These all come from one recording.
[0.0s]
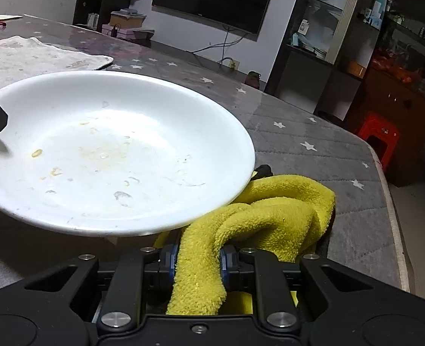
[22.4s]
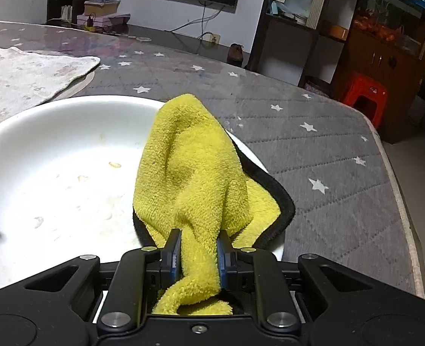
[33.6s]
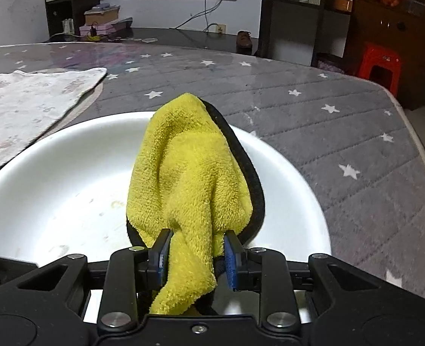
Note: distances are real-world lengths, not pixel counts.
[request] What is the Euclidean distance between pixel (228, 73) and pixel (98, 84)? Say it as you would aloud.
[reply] twenty centimetres
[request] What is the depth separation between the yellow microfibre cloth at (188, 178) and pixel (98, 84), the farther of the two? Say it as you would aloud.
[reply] twenty-five centimetres
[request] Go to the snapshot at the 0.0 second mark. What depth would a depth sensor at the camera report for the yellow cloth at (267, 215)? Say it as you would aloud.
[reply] thirteen centimetres
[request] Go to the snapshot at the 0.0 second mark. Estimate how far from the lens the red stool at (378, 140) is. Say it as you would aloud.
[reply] one hundred seventy-six centimetres
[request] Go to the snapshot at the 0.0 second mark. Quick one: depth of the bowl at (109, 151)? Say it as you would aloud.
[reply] twenty-three centimetres
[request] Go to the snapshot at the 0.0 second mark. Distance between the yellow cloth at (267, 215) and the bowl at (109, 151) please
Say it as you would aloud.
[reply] fifteen centimetres
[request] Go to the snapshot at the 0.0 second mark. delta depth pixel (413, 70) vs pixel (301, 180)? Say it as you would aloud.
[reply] one hundred sixty-two centimetres
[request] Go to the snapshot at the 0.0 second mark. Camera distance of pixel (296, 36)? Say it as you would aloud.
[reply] one hundred sixty-six centimetres
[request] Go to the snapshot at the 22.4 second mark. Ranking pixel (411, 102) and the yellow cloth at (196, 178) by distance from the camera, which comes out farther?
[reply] pixel (411, 102)
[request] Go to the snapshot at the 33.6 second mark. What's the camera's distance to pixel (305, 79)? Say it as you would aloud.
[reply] forty-three centimetres
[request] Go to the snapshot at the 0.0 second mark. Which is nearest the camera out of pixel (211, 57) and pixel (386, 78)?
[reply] pixel (386, 78)
